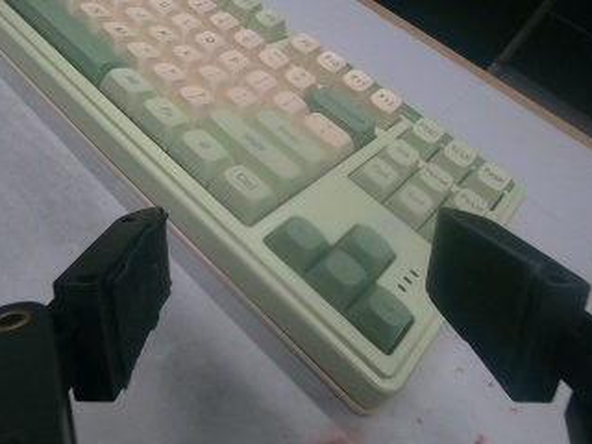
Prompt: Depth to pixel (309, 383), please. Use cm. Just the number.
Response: 14.1

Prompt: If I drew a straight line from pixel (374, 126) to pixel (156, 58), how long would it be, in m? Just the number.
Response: 0.109

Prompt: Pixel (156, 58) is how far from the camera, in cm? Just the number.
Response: 18.2

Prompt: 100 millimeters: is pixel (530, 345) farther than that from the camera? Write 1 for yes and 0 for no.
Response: 0

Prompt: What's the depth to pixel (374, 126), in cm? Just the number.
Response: 20.1

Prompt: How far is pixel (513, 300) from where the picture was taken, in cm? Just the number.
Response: 8.0

